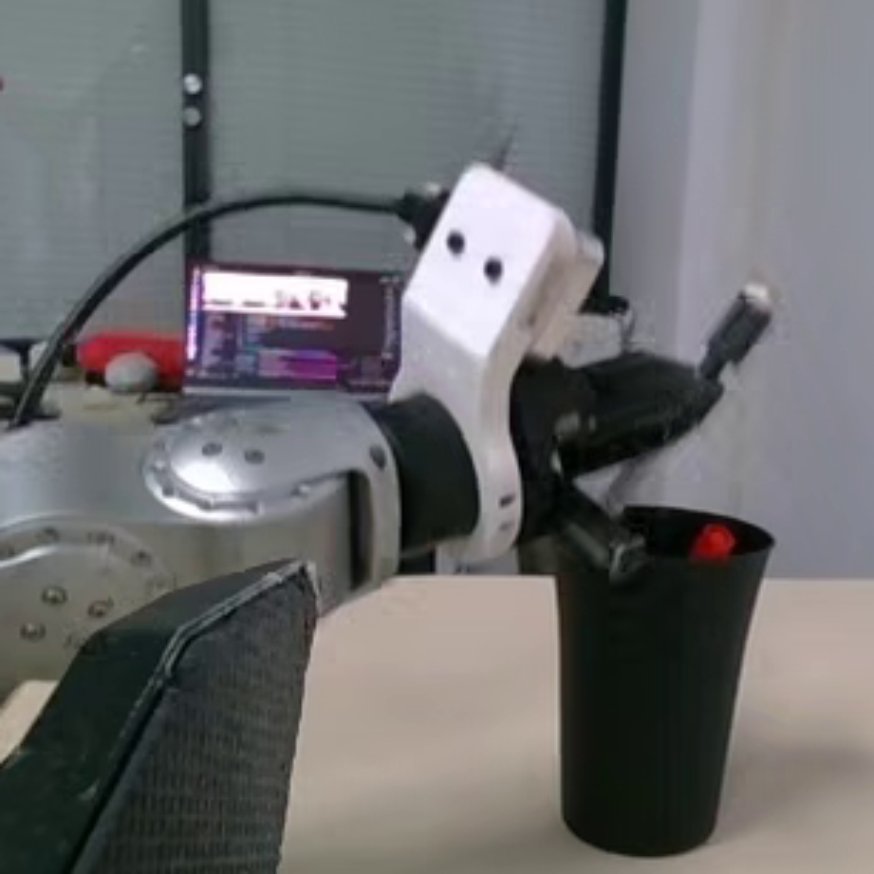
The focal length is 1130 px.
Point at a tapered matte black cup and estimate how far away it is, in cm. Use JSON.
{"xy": [630, 781], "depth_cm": 39.4}
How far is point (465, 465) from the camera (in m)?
0.32
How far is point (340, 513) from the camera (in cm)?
29.5
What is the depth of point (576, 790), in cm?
40.7
